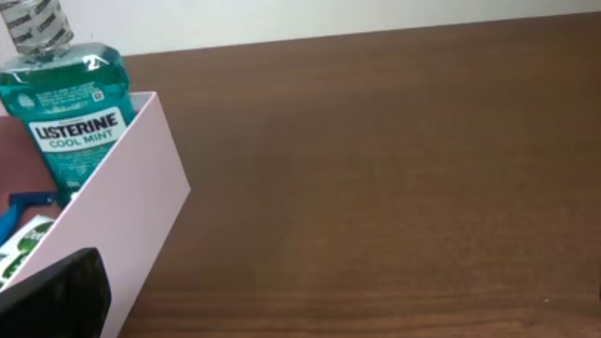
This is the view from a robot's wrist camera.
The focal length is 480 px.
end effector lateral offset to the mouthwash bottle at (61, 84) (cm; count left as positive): +17.4
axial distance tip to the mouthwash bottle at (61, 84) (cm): 20.2
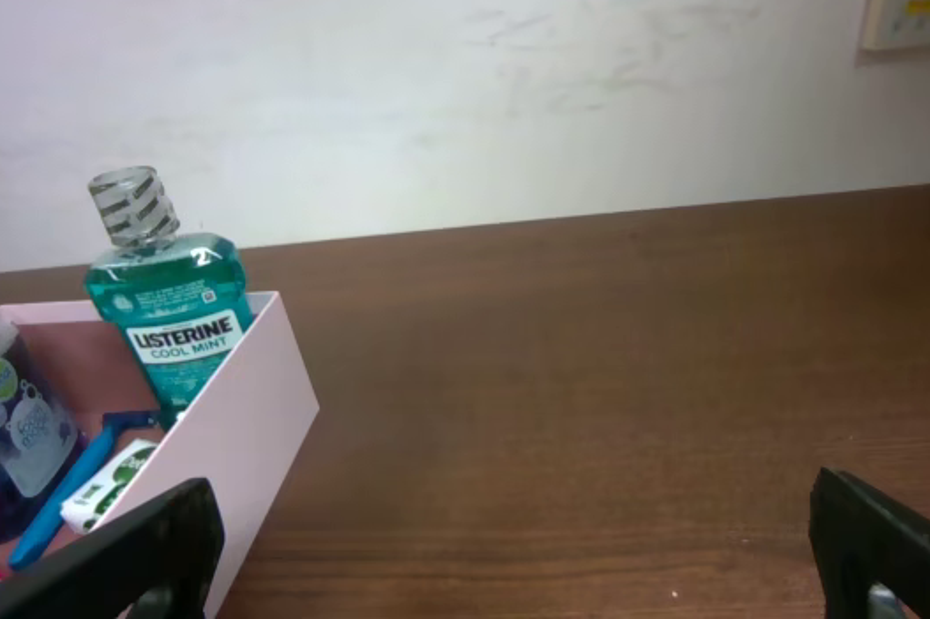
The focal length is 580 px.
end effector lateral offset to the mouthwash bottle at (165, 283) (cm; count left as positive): +17.4
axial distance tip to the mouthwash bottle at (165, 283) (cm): 20.3
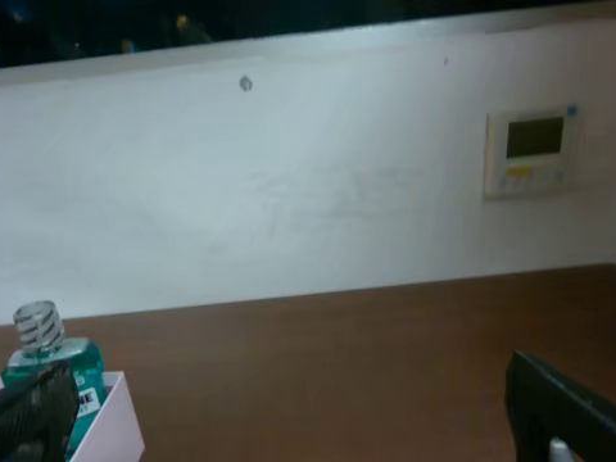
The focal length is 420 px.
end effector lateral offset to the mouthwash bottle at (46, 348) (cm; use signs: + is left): +19.0
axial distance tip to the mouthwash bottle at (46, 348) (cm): 19.7
